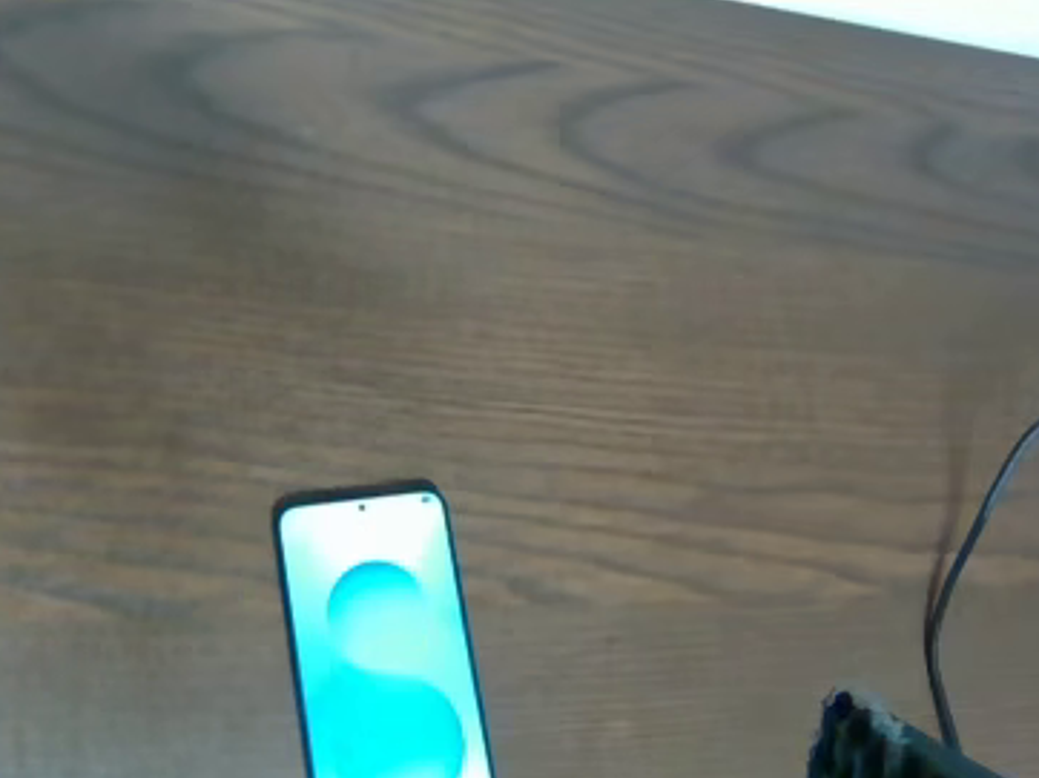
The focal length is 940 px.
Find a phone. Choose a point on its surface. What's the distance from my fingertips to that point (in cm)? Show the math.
Where the fingertips would meet: pixel (374, 758), depth ≈ 9.5 cm
Phone: pixel (380, 633), depth ≈ 38.0 cm
Forward = object depth - fingertip depth = 38.0 - 9.5 = 28.5 cm
Right of the fingertips ≈ -0.1 cm
Down from the fingertips ≈ 5.0 cm
Distance = √(forward² + right² + down²) = √(28.5² + (-0.1)² + 5.0²) = 28.9 cm
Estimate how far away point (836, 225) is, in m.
0.526
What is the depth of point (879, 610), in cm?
46.2
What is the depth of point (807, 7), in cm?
56.8
